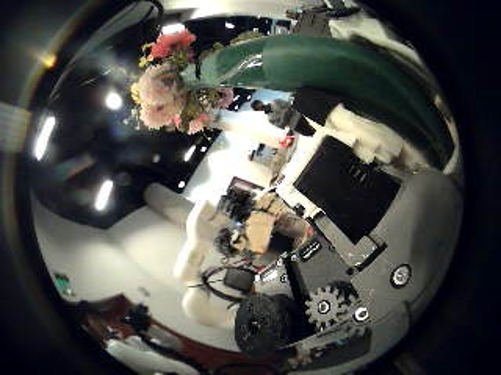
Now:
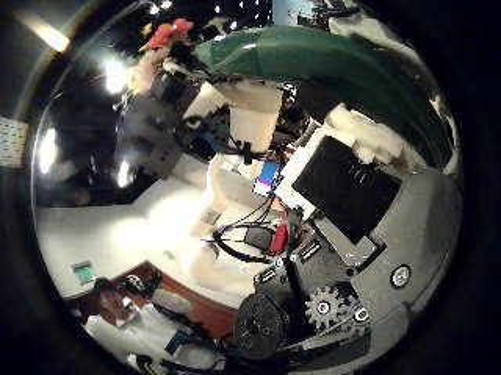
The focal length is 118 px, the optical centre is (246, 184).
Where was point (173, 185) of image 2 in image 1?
[150, 218]
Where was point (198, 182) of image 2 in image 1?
[175, 219]
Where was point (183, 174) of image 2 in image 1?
[161, 208]
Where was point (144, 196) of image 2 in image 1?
[121, 224]
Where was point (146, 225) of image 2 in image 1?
[121, 257]
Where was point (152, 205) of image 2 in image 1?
[128, 236]
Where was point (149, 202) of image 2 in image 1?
[124, 232]
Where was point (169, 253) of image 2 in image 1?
[145, 290]
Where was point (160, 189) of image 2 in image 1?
[136, 221]
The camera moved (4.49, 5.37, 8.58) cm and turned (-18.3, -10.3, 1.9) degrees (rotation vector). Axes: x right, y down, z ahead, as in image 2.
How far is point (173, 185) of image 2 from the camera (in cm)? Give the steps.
In image 1: (150, 218)
Lens distortion: too large to triangulate
Depth by eye ≈ 270.5 cm
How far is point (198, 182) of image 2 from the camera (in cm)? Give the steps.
In image 1: (175, 219)
Lens distortion: too large to triangulate
Depth by eye ≈ 267.9 cm
